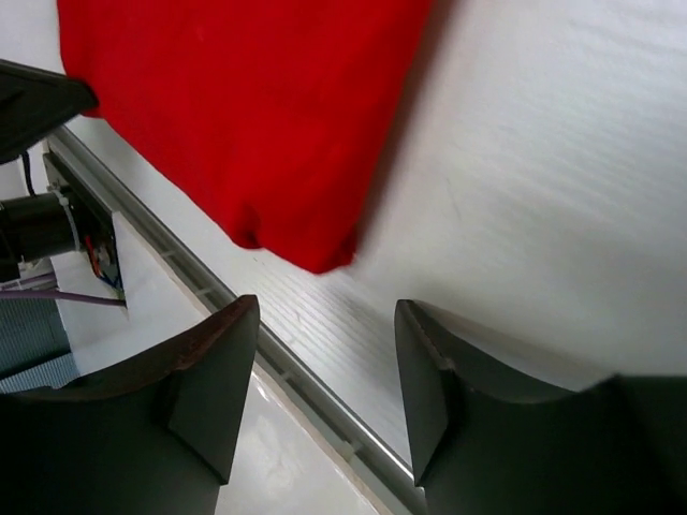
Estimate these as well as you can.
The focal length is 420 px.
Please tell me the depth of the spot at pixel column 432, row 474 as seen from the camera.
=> The camera is 9.5 centimetres from the spot at pixel column 432, row 474.
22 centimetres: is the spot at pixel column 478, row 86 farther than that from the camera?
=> No.
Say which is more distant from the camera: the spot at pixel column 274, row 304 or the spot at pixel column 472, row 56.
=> My answer is the spot at pixel column 274, row 304.
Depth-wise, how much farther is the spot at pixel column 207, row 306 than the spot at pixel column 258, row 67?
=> Approximately 12.8 centimetres.
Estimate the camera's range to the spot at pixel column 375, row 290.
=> Estimated at 16.0 centimetres.
